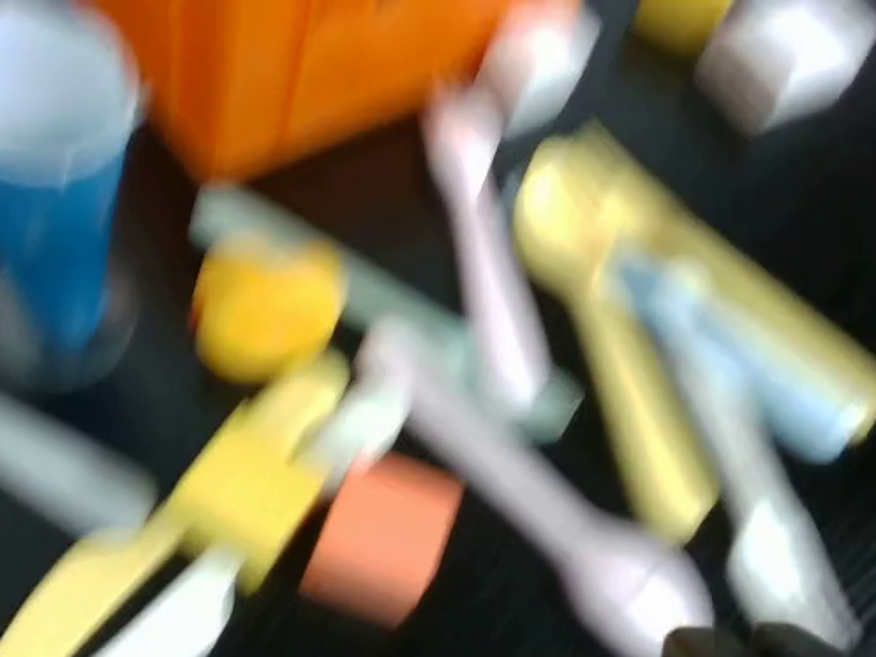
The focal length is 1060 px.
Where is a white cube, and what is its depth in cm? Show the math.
Position in the image: (536, 57)
Opposite edges: (490, 45), (574, 87)
Size in pixels = sqrt((574 - 490)^2 + (87 - 45)^2) = 94 px
True size ≈ 4.0 cm
Distance = focal length * true size / size in pixels = 1060 * 4.0 / 94 = 45.1 cm
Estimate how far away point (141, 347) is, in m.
0.391
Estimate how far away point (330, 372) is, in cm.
39.3
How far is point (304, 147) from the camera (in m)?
0.444
